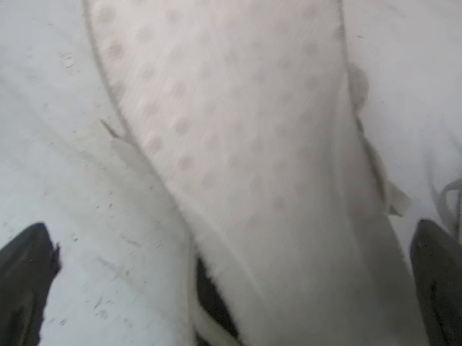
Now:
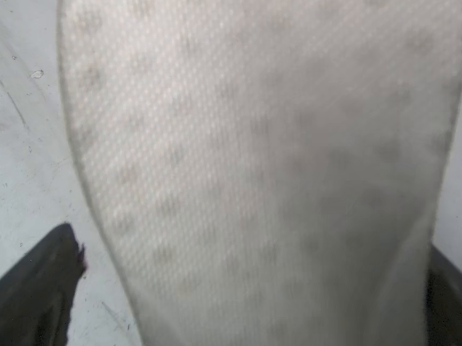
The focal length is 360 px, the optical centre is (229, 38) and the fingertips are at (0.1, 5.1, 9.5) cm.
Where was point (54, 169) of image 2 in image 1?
[25, 146]
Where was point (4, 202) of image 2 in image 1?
out of view
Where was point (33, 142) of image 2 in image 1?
out of view
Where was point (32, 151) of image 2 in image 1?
out of view
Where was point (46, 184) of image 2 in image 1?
[19, 162]
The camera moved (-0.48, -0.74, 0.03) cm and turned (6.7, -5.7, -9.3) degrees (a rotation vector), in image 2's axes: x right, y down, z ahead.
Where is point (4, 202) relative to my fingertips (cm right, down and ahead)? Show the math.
Match in image 1: out of view, so can't triangulate
Depth ≈ 20.5 cm
Right of the camera ≈ -12.9 cm
Down from the camera ≈ 8.7 cm
Offset = (right, down, depth) − fingertips = (-12.9, 8.7, 20.5) − (0.1, 5.1, 9.5) = (-13.0, 3.6, 11.0) cm
Would the fingertips close on that exact spot? no
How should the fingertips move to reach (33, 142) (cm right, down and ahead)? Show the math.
Match in image 1: out of view, so can't triangulate
Depth ≈ 22.4 cm
Right of the camera ≈ -12.2 cm
Down from the camera ≈ 6.0 cm
Offset = (right, down, depth) − fingertips = (-12.2, 6.0, 22.4) − (0.1, 5.1, 9.5) = (-12.3, 0.9, 12.9) cm
Would the fingertips close on that exact spot? no
